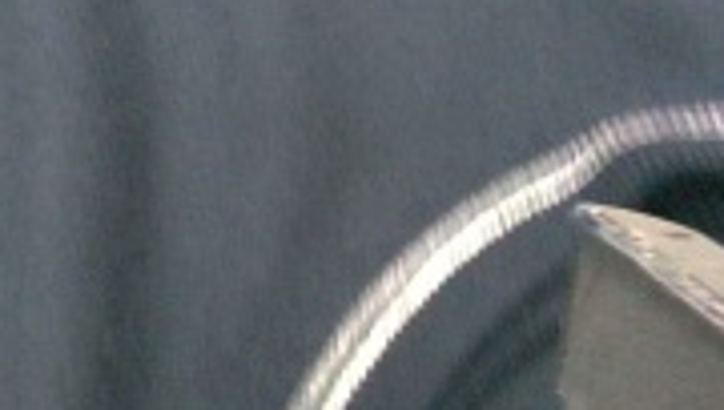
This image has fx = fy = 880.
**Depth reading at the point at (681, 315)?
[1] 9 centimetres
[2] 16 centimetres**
1

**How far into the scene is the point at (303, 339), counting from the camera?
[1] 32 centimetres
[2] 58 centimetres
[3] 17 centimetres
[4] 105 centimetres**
3

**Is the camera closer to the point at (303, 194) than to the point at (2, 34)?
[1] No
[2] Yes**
2

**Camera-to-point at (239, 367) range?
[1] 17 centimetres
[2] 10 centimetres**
1

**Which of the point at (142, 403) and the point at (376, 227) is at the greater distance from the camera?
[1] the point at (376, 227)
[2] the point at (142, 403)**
1

